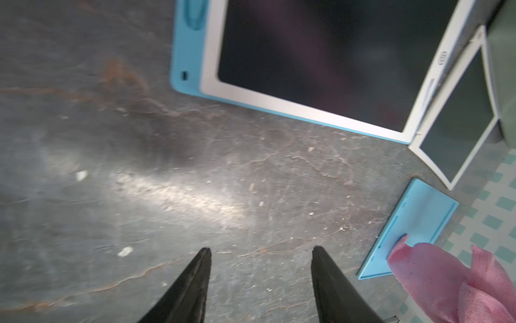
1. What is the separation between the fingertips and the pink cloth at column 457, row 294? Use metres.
Roughly 0.338 metres.
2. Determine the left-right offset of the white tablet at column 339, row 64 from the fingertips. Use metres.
About 0.067 metres to the right, I think.
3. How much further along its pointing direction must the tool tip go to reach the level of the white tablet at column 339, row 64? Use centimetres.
10.6 centimetres along the approach axis.
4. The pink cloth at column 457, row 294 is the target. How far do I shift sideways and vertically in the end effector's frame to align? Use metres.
You'd move 0.274 metres to the right and 0.182 metres down.
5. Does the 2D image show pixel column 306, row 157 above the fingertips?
Yes.
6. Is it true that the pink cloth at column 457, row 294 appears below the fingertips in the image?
Yes.
